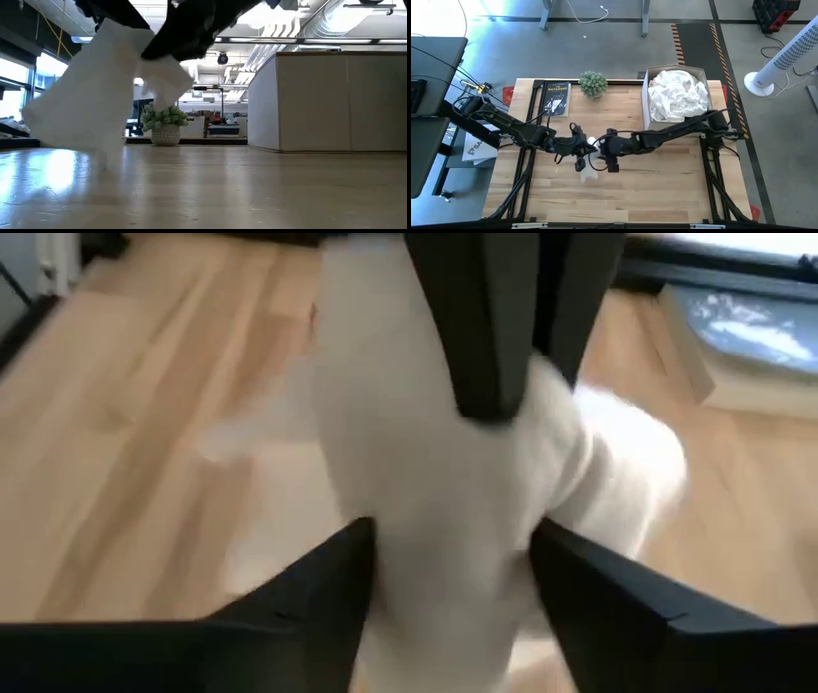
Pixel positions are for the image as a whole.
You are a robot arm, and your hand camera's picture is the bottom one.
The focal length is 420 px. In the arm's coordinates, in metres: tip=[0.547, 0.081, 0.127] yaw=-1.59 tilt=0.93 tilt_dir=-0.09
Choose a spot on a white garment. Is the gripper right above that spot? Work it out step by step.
White garment: pixel (446, 489)
Spot straight below the gripper: (455, 535)
Error right in the image ~ -0.007 m
Error up in the image ~ 0.001 m
Image right, in the arm's axes = (cos(yaw), sin(yaw)) = (cos(-1.59), sin(-1.59)) = (-0.019, -1.000)
Image up, in the arm's axes = (-sin(yaw), cos(yaw)) = (1.000, -0.019)
Move = error right * image right + error up * image up = -0.007 * (-0.019, -1.000) + 0.001 * (1.000, -0.019) = (0.001, 0.007) m
New position = tip + move = (0.547, 0.081) + (0.001, 0.007) = (0.548, 0.088) m
Length of the move = sqrt(0.001**2 + 0.007**2) = 0.007 m
Lined up (within 0.02 m)? 0.007 < 0.02, so yes
